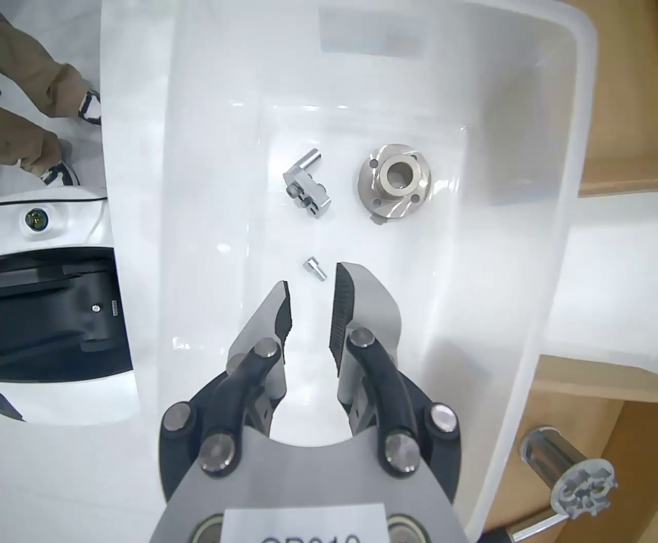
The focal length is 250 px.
(1) Can you measure the flange located at x=394, y=181 to the bolt located at x=314, y=269 (cm)?
Solution: ~9.7 cm.
(2) Can you measure the bracket located at x=307, y=186 to point x=581, y=443 (cm)?
Solution: ~35.8 cm.
(3) Can you measure point x=406, y=174 to point x=385, y=124 (cm)?
Solution: ~5.1 cm.
(4) Can you measure point x=364, y=337 to point x=113, y=158 (cm)?
Solution: ~26.5 cm.
(5) Can you measure point x=296, y=105 to point x=83, y=307 (cm)?
Solution: ~66.2 cm.
(6) How far off is the flange located at x=394, y=181 from whoever took this picture (cm)?
Solution: ~19.4 cm.
(7) Depth to the bracket located at x=307, y=186, please. (Unit: cm)
Solution: ~19.6 cm.
